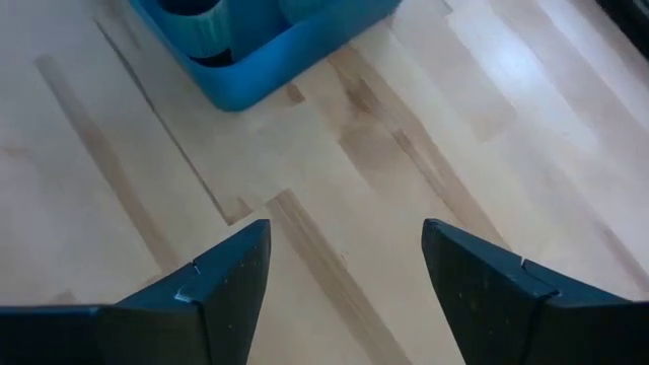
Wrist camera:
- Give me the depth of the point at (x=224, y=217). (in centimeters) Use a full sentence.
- The point at (x=224, y=217) is at a depth of 20.0 cm.
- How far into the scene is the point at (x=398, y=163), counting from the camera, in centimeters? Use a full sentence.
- The picture puts the point at (x=398, y=163) at a depth of 22.5 cm.
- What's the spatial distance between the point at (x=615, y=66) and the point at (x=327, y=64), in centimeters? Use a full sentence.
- The point at (x=615, y=66) and the point at (x=327, y=64) are 24.6 cm apart.
